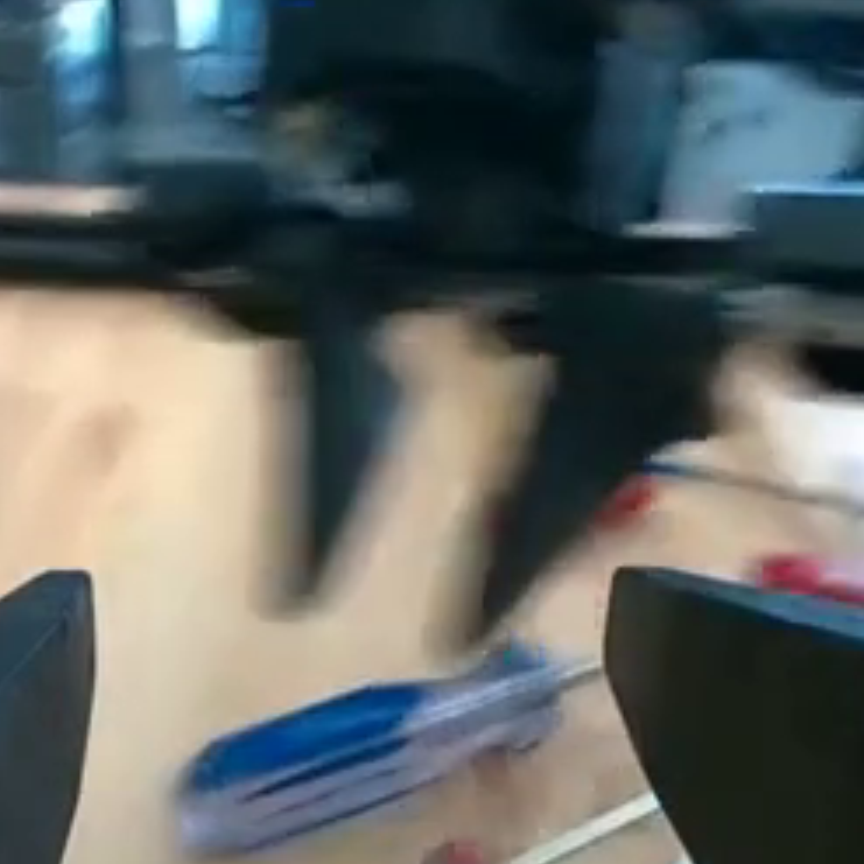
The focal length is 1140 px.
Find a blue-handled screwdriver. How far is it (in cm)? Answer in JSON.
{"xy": [386, 746], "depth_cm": 29.1}
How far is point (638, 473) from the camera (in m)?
0.234
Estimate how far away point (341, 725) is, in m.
0.290
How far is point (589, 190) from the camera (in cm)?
22.5
